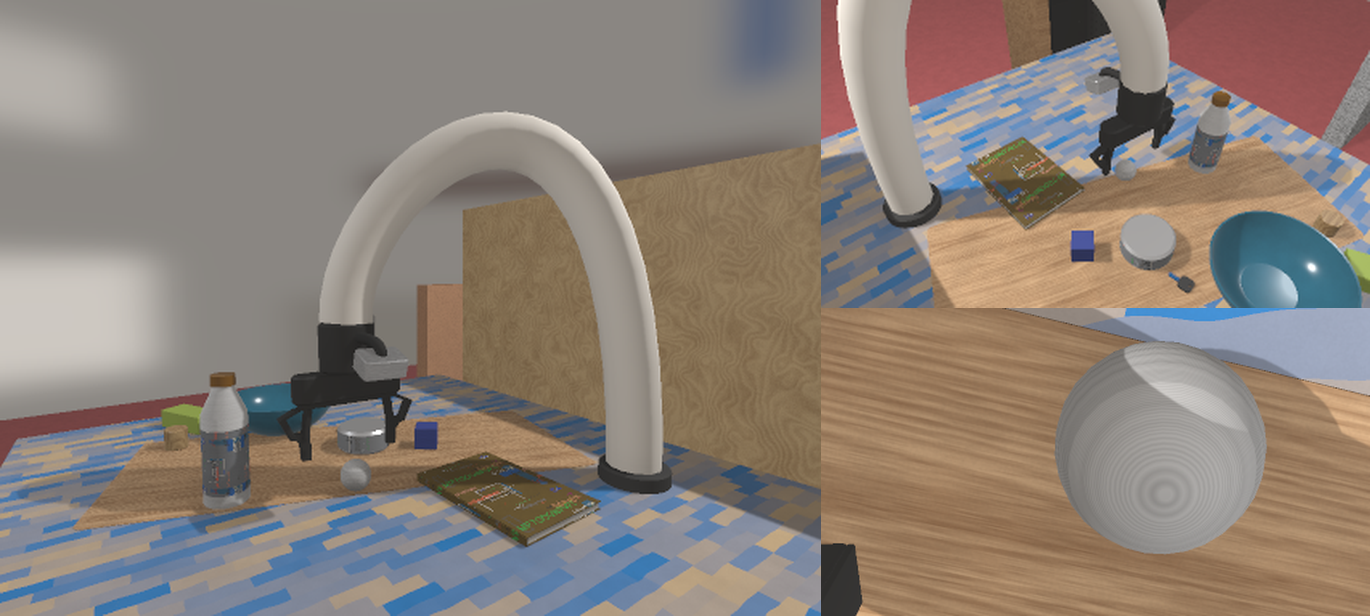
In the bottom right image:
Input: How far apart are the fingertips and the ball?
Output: Around 0.8 inches, I'd say.
